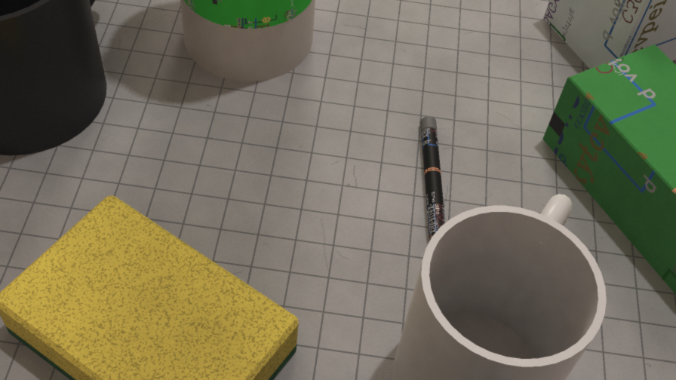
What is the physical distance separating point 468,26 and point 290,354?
0.247m

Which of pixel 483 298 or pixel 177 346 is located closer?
pixel 177 346

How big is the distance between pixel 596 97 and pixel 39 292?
27.8 cm

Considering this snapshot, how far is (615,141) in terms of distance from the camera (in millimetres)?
421

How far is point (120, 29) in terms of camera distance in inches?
19.82

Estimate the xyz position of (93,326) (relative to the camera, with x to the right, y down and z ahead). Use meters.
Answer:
(-0.102, 0.057, 0.357)

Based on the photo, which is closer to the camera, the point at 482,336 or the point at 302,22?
the point at 482,336

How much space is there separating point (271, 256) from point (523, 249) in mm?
127

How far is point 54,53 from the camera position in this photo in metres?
0.406

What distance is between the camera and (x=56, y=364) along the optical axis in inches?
14.50

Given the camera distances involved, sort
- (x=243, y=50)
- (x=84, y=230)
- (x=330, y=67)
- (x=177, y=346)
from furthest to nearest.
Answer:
(x=330, y=67)
(x=243, y=50)
(x=84, y=230)
(x=177, y=346)

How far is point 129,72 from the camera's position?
48.4cm

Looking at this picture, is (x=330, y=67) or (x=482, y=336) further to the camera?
(x=330, y=67)

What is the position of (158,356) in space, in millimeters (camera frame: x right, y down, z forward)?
(-73, 68, 352)

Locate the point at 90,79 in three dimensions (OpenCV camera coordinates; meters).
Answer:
(-0.127, -0.057, 0.443)

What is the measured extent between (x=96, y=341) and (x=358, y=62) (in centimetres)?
23.0

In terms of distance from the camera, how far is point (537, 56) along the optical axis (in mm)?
515

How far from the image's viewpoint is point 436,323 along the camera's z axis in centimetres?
30.8

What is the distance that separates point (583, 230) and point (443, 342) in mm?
161

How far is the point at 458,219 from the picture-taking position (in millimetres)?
333

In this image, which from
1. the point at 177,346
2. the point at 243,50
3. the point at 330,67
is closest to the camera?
the point at 177,346

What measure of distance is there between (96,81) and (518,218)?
0.237 meters

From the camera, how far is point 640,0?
1.491 feet
